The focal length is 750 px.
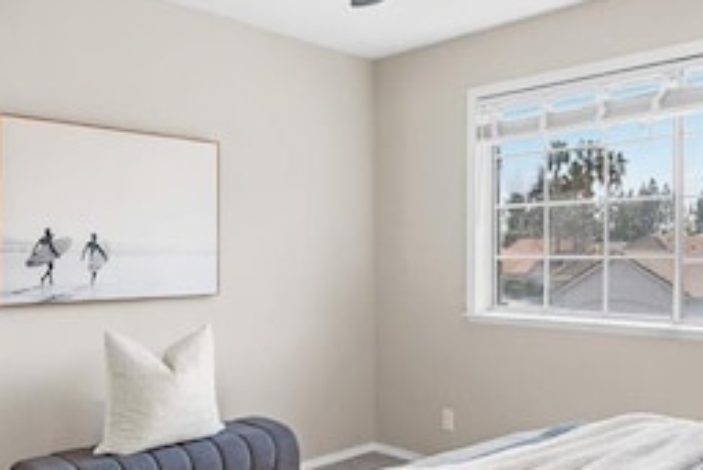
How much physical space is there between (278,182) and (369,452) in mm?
1767

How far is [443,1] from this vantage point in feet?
12.3

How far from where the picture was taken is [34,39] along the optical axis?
133 inches

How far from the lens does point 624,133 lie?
3756 mm

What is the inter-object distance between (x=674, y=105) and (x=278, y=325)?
7.69 ft

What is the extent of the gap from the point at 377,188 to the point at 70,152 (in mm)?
1982

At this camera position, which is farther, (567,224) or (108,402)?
(567,224)

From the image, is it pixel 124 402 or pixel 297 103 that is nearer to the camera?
pixel 124 402

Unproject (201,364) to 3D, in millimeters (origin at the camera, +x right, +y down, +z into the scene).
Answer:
(-660, 584, 3371)

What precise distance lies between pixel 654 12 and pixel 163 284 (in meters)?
2.67

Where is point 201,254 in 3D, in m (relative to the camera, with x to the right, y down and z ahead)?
(-0.76, 0.11, 3.89)

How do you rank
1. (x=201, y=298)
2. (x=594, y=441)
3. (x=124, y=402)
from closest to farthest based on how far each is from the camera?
1. (x=594, y=441)
2. (x=124, y=402)
3. (x=201, y=298)

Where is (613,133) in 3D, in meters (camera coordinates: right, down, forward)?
(1.34, -0.51, 3.80)

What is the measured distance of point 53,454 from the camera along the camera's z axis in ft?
10.4

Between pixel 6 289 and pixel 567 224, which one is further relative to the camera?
pixel 567 224

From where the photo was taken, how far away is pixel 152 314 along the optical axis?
373 centimetres

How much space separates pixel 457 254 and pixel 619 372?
1158 millimetres

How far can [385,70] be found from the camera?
4.77 meters

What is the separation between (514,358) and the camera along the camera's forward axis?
4.04 metres

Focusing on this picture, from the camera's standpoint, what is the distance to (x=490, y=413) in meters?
4.14

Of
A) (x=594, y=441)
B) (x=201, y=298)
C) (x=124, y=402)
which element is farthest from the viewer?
(x=201, y=298)

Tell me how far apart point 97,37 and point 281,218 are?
1.33 metres

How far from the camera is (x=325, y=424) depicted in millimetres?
4461
